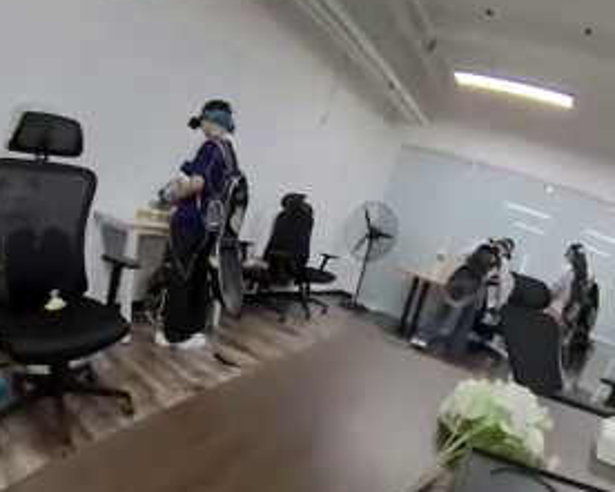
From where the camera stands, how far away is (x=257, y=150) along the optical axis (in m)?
3.308

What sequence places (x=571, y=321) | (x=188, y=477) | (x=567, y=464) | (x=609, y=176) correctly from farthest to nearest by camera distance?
(x=609, y=176) > (x=571, y=321) > (x=567, y=464) > (x=188, y=477)

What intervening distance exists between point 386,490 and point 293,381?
0.273 m

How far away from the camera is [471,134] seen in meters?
3.994

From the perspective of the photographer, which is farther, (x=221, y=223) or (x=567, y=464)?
(x=221, y=223)

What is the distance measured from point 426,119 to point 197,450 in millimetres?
4753

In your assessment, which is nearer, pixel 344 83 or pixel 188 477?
pixel 188 477

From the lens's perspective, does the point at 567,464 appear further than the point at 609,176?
No

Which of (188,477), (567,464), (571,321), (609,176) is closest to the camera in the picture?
(188,477)

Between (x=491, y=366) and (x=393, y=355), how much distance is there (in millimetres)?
2946

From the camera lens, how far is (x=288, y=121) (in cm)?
347.6

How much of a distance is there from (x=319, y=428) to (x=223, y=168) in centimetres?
209.2

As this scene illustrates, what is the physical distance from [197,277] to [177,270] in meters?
0.133

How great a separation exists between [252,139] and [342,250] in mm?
1873

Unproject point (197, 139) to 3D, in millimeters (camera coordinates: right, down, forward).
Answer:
(-859, -822, 2839)

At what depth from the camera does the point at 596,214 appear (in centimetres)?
292.7

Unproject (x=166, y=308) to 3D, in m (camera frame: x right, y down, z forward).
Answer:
(-0.939, 0.361, 2.334)

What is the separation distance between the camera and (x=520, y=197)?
349.3cm

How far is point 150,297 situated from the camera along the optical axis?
105.04 inches

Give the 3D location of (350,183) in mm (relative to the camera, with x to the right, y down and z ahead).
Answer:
(508, -780, 4391)

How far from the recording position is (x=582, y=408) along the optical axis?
730mm

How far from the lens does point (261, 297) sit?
140.68 inches

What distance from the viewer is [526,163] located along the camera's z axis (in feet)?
11.513
